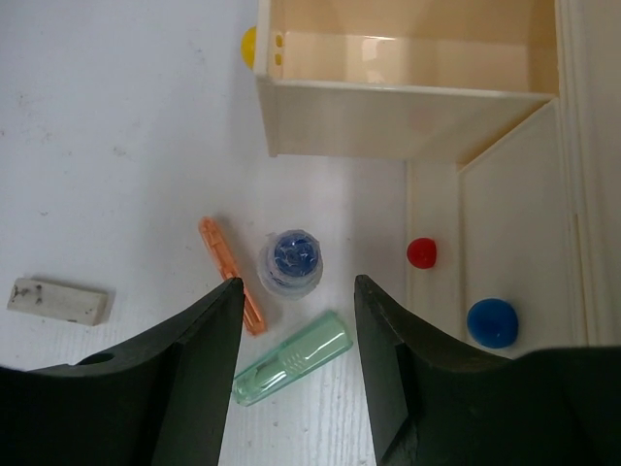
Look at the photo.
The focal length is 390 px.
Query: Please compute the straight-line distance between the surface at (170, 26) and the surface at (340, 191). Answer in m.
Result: Just about 0.180 m.
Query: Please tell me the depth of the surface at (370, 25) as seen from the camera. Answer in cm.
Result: 19.4 cm, roughly.
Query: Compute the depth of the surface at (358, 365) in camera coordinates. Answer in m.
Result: The surface at (358, 365) sits about 0.256 m away.
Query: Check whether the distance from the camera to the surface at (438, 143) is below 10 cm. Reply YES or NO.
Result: NO
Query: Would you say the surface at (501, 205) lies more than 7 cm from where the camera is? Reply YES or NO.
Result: YES
